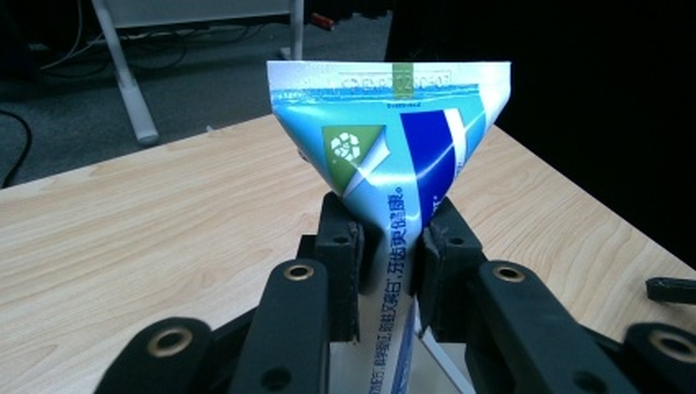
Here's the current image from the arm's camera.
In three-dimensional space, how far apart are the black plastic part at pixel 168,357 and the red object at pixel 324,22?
2221 mm.
